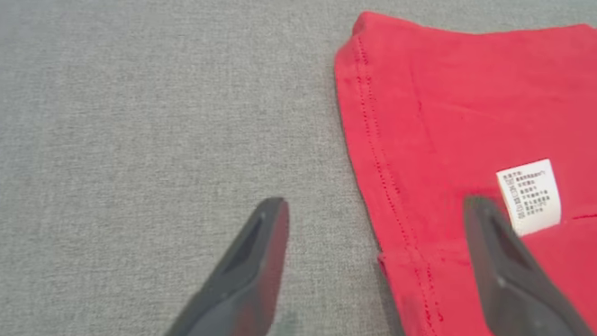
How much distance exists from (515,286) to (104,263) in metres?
0.182

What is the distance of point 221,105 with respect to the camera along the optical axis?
0.816 ft

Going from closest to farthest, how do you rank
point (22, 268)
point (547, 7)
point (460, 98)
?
point (22, 268)
point (460, 98)
point (547, 7)

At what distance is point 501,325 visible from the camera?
75 mm

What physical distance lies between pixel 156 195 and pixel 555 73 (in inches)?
9.29

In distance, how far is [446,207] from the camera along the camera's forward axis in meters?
0.203

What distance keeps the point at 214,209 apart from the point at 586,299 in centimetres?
17.2

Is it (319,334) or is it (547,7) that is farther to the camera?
(547,7)

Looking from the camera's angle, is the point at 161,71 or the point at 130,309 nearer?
the point at 130,309

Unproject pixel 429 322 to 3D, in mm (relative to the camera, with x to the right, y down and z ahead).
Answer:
(50, 60, 162)

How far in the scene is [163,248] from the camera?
20.8 cm

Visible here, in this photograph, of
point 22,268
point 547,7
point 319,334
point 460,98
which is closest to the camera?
point 319,334

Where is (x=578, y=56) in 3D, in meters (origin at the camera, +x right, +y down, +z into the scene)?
(0.178, -0.072, 0.255)

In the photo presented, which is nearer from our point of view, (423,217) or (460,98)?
(423,217)

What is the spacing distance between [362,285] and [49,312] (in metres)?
0.129

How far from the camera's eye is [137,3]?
298 millimetres

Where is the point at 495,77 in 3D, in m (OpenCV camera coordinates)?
(0.117, -0.054, 0.249)

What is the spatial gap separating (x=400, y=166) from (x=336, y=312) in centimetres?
7.7

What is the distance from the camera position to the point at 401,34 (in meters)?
0.247

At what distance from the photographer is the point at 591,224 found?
186 millimetres

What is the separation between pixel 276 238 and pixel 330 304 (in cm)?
10.5

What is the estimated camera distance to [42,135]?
24.5 centimetres

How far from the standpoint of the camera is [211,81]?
0.258 meters
